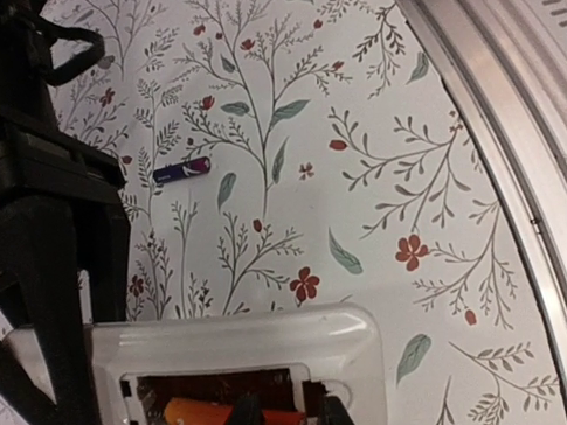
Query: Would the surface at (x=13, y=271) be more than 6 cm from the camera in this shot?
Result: Yep
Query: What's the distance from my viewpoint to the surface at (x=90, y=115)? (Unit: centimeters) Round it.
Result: 33
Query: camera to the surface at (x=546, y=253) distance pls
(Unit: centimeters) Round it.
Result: 18
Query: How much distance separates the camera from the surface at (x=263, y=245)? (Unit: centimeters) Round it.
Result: 24
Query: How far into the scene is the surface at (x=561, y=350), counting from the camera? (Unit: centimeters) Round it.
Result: 17
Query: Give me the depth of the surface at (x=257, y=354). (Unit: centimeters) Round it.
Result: 11
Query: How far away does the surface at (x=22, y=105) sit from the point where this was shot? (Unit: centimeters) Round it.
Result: 11
